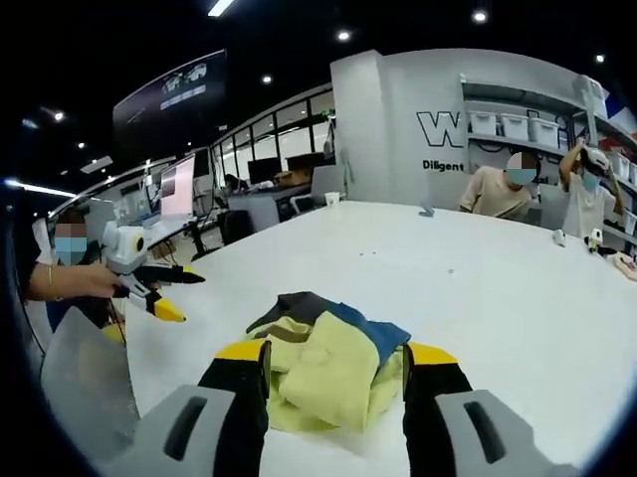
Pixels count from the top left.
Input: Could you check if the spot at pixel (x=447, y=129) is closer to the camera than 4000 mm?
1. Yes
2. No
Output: 1. Yes
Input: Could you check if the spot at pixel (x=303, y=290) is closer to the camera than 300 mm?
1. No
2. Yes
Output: 1. No
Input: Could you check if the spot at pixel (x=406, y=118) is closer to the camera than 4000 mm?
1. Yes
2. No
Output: 1. Yes
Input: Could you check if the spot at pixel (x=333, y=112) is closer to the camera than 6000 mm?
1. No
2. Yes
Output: 2. Yes
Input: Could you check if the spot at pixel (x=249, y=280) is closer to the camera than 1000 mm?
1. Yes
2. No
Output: 1. Yes
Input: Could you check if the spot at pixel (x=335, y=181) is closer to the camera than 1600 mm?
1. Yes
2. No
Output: 2. No
